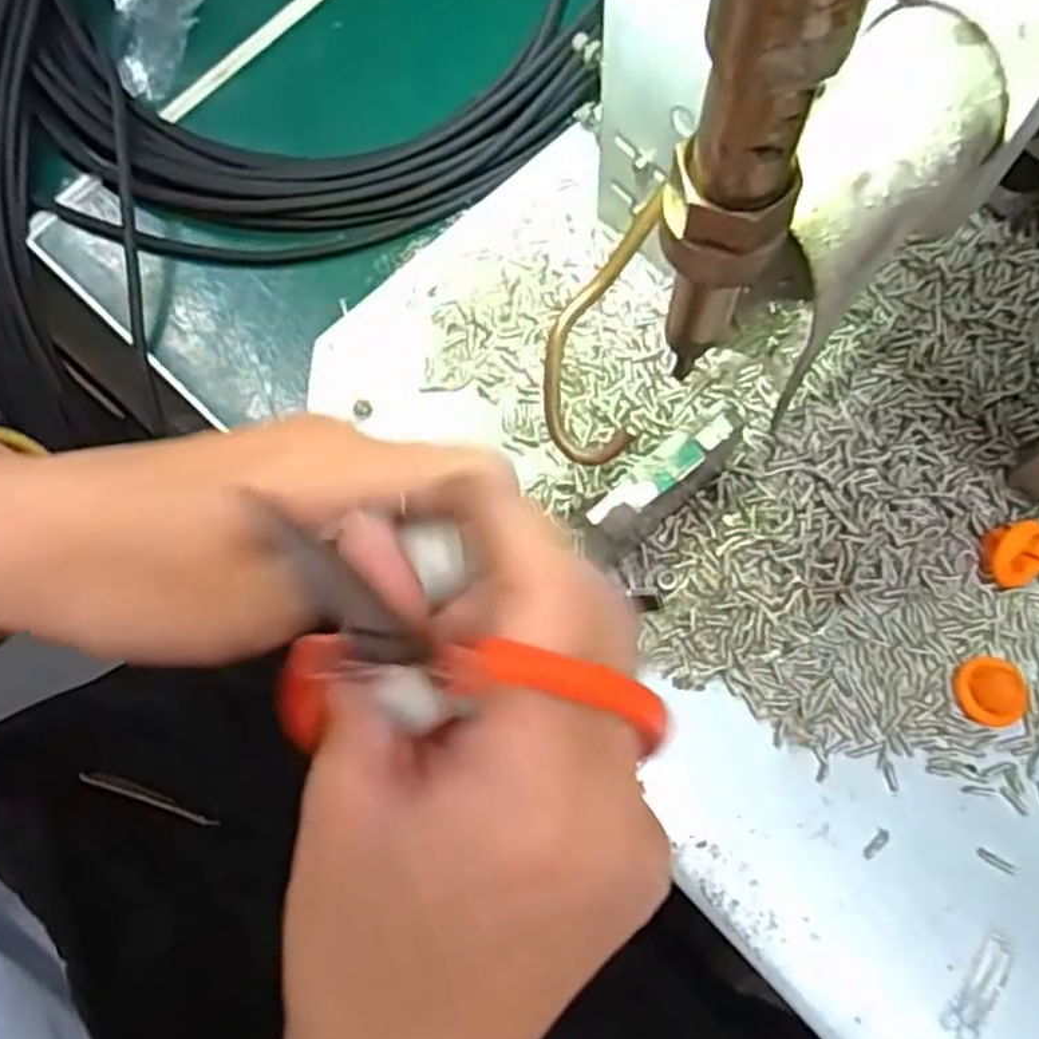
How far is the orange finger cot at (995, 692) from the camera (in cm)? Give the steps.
Opposite edges: (952, 691), (1029, 691)
Actual size ≈ 2.2 cm
Size in the image = 1029 − 952 = 77 px
Focal length ≈ 830 px
Depth = focal length × actual size / size in the image = 830 × 2.2 / 77 = 23.7 cm
